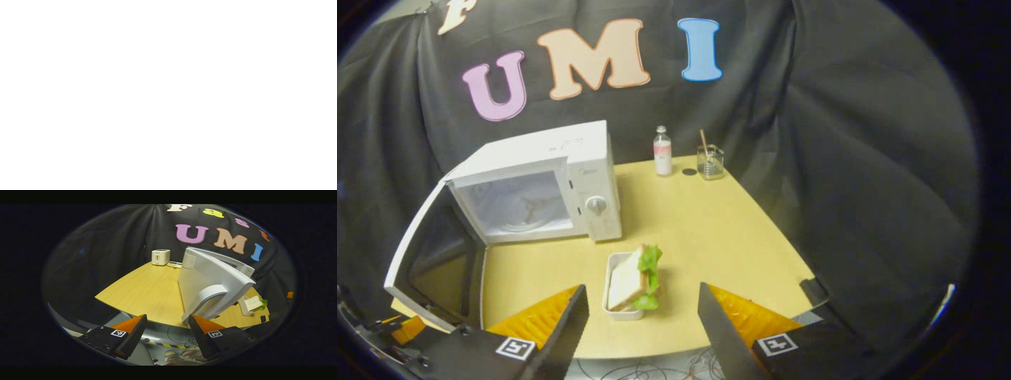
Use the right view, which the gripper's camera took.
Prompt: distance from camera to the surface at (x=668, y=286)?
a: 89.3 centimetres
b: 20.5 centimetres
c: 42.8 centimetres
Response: c: 42.8 centimetres

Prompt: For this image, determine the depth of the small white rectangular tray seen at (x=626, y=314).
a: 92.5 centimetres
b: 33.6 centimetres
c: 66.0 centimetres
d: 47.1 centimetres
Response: b: 33.6 centimetres

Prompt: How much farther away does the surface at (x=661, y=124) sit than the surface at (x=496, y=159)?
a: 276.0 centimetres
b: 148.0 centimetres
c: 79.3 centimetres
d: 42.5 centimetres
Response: d: 42.5 centimetres

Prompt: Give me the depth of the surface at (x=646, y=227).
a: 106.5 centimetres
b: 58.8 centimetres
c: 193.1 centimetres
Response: b: 58.8 centimetres

